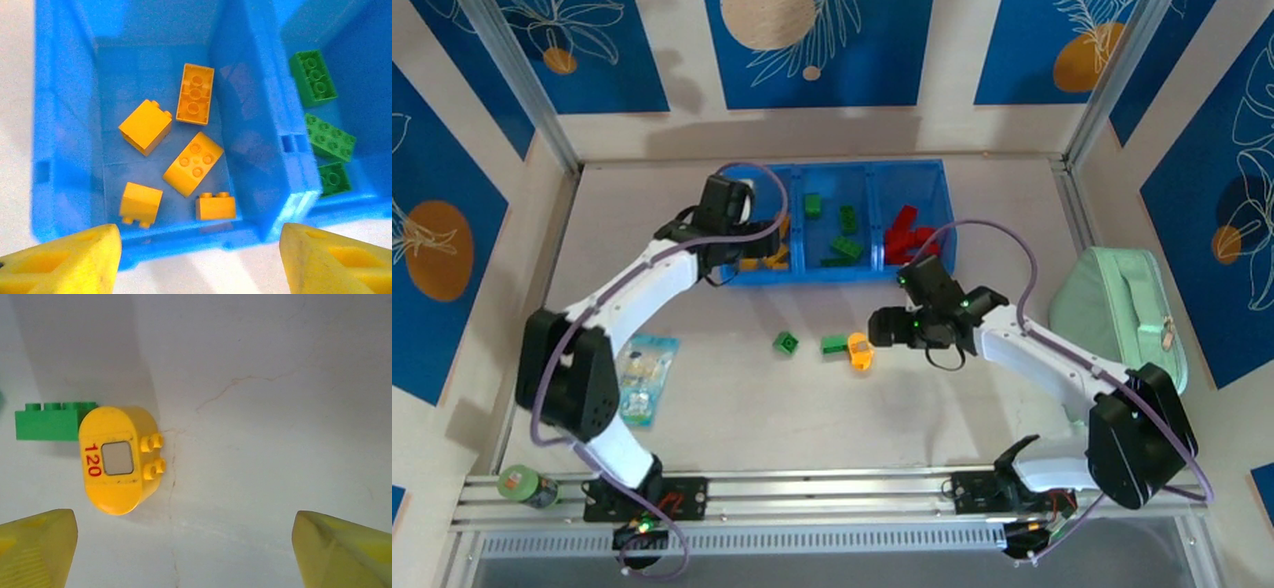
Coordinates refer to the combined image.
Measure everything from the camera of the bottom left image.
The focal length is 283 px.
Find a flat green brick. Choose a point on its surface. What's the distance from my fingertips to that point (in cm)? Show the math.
Where the fingertips would meet: pixel (185, 523), depth ~ 9.4 cm
Flat green brick: pixel (50, 421), depth ~ 17.2 cm
Ahead = object depth - fingertip depth = 17.2 - 9.4 = 7.8 cm
Right of the fingertips ~ -8.1 cm
Down from the fingertips ~ -3.5 cm
Straight-line distance = sqrt(ahead**2 + right**2 + down**2) = sqrt(7.8**2 + (-8.1)**2 + (-3.5)**2) = 11.8 cm
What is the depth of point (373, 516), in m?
0.152
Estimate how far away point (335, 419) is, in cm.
15.4
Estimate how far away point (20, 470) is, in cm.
22.3
